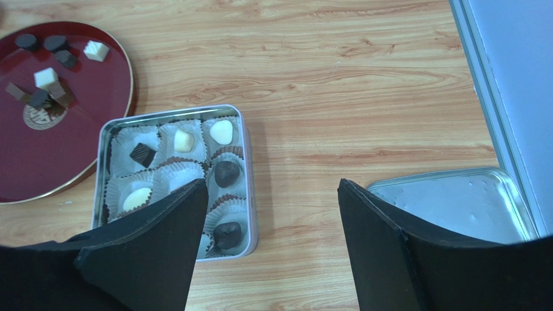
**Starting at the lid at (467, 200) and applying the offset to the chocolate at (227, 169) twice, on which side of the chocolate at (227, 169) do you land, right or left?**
left

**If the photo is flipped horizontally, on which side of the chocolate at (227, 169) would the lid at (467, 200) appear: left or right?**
left

